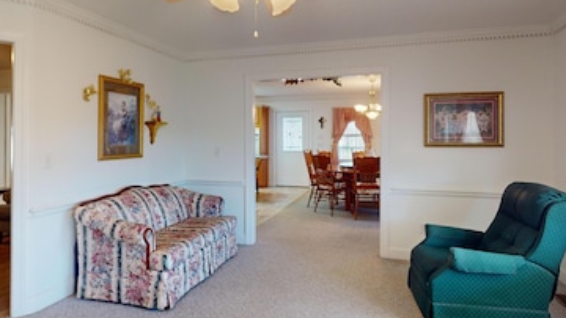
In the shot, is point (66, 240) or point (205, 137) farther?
point (205, 137)

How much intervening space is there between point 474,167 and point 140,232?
3.29 meters

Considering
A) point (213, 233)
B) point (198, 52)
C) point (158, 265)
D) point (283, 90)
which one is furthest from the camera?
point (283, 90)

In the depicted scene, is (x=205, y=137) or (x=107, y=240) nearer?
(x=107, y=240)

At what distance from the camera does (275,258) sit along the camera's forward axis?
4291 mm

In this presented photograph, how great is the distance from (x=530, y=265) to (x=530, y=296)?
204 mm

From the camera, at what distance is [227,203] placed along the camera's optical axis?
4.85 metres

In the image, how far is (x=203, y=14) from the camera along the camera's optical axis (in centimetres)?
332

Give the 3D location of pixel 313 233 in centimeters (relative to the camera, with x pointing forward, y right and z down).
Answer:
(544, 40, 101)

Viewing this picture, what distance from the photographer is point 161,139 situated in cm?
448

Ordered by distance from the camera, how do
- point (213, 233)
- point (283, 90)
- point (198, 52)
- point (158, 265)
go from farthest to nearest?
point (283, 90), point (198, 52), point (213, 233), point (158, 265)

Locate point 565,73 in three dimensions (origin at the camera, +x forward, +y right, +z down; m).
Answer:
(3.62, 2.55, -0.79)

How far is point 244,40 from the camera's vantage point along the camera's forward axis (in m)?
4.21

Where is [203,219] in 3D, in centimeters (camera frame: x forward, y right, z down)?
(411, -85, 63)

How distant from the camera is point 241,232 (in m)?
4.83

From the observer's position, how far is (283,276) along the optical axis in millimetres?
3772

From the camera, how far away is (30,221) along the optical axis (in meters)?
2.87

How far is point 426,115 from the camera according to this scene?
4.17 m

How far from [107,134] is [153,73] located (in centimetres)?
100

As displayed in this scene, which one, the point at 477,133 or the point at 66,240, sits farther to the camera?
the point at 477,133

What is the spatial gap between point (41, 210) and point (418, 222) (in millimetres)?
3577

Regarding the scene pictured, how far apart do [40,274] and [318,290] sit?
224 cm

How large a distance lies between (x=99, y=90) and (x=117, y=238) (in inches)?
54.1
